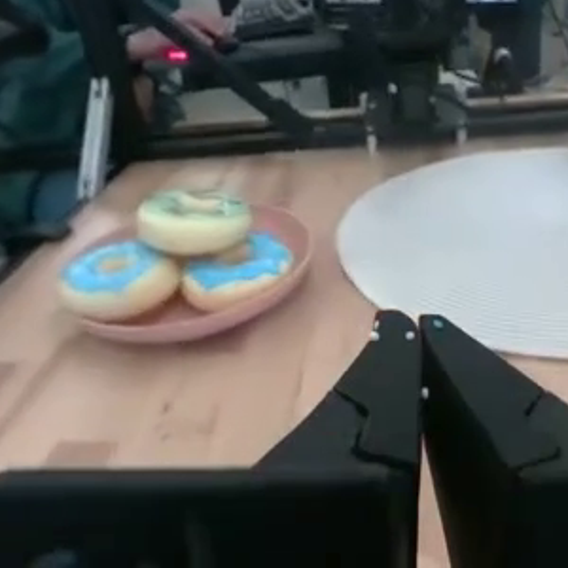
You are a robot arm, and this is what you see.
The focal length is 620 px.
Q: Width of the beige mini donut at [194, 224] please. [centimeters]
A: 7.7 cm
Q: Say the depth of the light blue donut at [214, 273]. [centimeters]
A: 42.7 cm
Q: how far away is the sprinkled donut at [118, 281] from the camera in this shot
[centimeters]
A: 40.7 cm
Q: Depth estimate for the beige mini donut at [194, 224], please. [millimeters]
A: 424 mm
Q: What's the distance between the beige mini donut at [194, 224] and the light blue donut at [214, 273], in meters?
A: 0.037 m
